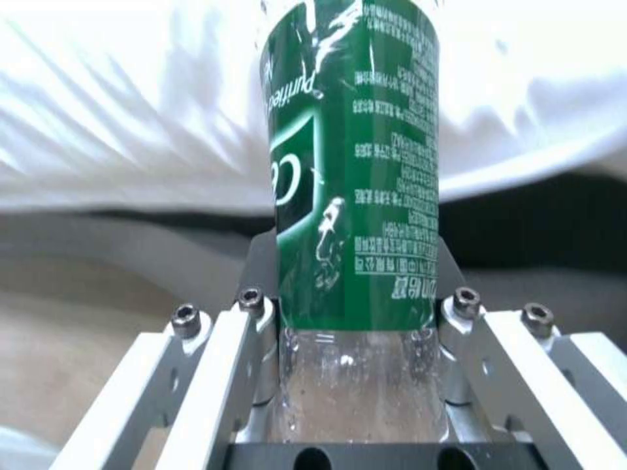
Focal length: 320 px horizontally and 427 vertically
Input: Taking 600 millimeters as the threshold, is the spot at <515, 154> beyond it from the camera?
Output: no
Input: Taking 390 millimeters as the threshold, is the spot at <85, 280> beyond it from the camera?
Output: yes
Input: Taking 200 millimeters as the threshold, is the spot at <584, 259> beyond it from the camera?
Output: yes
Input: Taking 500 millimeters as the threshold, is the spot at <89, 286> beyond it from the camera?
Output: yes
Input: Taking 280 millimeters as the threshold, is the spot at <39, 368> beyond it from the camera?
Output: yes
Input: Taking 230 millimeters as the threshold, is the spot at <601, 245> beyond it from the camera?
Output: yes
